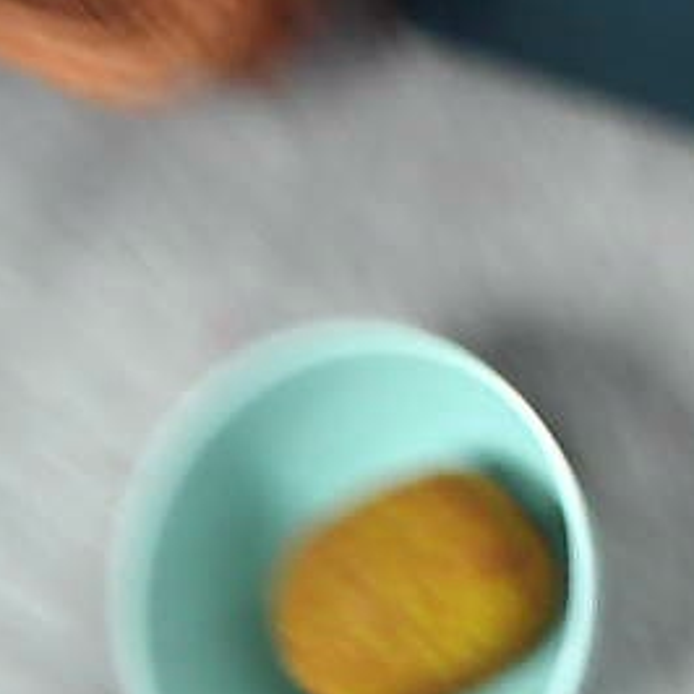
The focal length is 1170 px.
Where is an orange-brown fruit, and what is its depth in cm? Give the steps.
Position in the image: (429, 585)
Edges: (284, 664), (535, 531)
Size in pixels = √((535 − 284)² + (664 − 531)²) = 284 px
Real size ≈ 6.9 cm
Depth = focal length × real size ÷ size in pixels = 1170 × 6.9 ÷ 284 = 28.4 cm
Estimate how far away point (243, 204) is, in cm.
36.6
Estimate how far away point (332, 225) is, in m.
0.351
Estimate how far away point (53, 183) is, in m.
0.402
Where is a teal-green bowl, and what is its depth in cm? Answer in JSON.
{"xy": [330, 413], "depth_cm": 30.1}
